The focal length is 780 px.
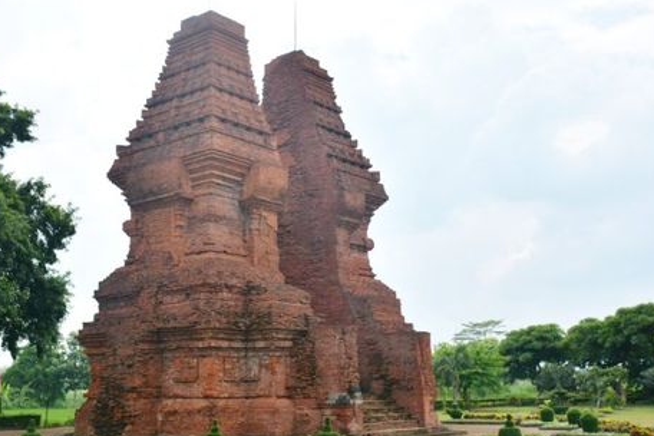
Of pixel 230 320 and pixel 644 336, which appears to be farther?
pixel 644 336

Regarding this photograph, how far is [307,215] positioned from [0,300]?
8735 millimetres

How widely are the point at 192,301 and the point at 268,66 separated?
933 centimetres

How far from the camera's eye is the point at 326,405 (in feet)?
53.6

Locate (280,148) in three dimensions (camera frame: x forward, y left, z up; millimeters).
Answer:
(21443, 1303, 1917)

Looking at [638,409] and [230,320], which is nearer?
[230,320]

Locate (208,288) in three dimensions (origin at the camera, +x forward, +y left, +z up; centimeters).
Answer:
(1561, 241, -144)

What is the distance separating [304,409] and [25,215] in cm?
1236

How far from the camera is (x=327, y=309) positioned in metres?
19.6

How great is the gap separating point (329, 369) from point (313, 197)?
5.43 metres

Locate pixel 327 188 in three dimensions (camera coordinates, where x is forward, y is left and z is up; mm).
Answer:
(20180, 1, 758)

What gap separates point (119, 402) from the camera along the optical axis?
1570 cm

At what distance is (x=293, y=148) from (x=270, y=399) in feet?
26.1

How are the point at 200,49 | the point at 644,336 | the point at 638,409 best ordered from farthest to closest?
1. the point at 644,336
2. the point at 638,409
3. the point at 200,49

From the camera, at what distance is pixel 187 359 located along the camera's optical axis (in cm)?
1536

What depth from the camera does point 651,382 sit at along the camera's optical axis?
3799 centimetres

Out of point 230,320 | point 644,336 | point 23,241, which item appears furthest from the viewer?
point 644,336

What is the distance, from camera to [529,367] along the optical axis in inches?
2353

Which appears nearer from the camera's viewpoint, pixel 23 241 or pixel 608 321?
pixel 23 241

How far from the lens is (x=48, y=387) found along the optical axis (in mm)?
54017

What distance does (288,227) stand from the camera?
811 inches

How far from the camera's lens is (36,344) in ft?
81.7

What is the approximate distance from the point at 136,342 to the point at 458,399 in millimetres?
35381
